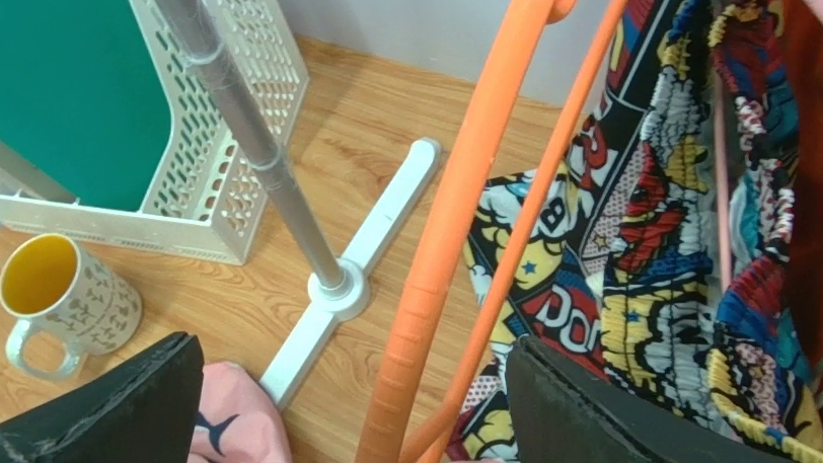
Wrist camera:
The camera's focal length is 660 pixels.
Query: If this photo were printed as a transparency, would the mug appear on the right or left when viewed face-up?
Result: left
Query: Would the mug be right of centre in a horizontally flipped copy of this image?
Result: yes
